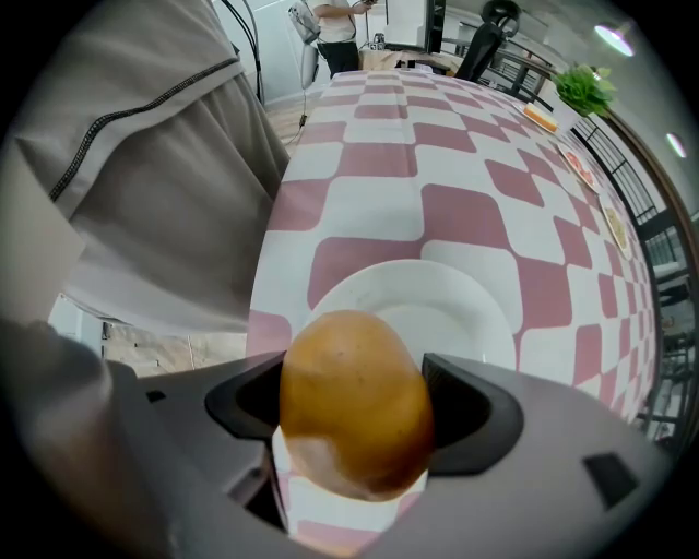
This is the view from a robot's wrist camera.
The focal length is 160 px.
<question>camera-to-surface at 405,234 minus camera-to-white plate at pixel 464,301?</question>
<answer>My estimate is 1.0 inches.</answer>
<question>If you measured from the camera, how much farther would the surface at 392,164 be than the surface at 442,233?</question>
<answer>The surface at 392,164 sits 1.1 inches further back.</answer>
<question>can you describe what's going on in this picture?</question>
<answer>a gripper is holding a rounded, orange-brown object above a long table with a checkered tablecloth. there's a plate under it, and more plates and a leafy green plant sit further along the table. someone in grey clothing is close by on the left, and another person stands in the background.</answer>
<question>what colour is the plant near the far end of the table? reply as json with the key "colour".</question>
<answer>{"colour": "green"}</answer>
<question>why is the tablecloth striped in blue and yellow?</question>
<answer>it's not, it's pink and white checks</answer>
